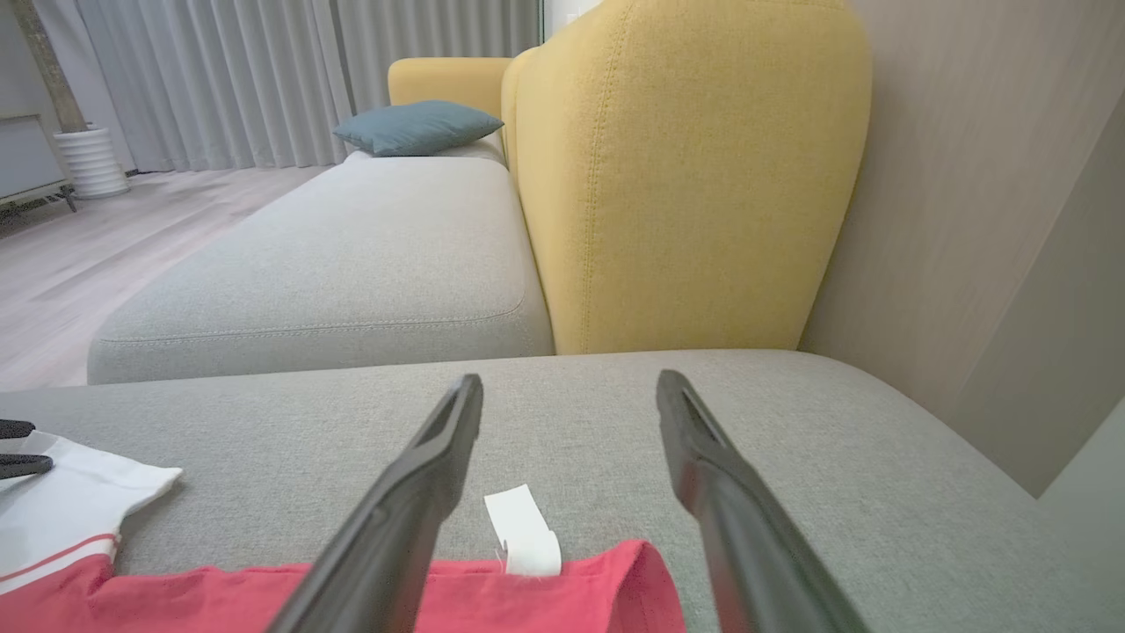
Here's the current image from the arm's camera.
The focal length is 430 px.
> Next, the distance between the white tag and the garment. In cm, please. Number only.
15.4
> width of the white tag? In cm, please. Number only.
2.6
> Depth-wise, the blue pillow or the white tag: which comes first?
white tag
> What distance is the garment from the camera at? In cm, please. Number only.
17.9
